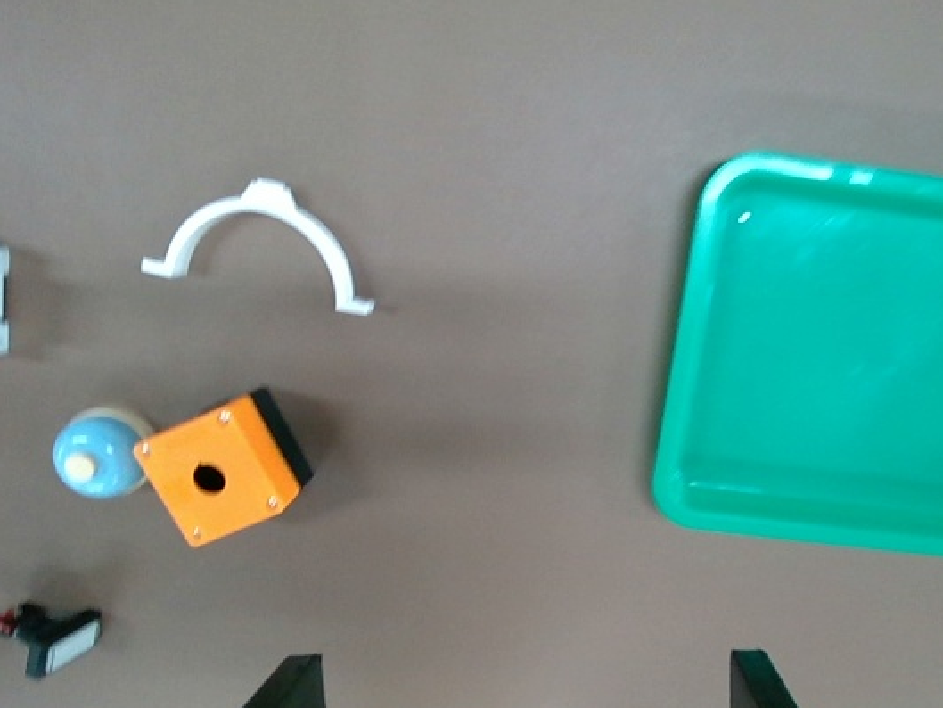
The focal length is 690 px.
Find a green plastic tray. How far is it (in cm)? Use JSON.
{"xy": [908, 357], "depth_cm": 50.3}
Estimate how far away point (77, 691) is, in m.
0.565
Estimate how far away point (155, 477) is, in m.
0.448
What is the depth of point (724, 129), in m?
0.458
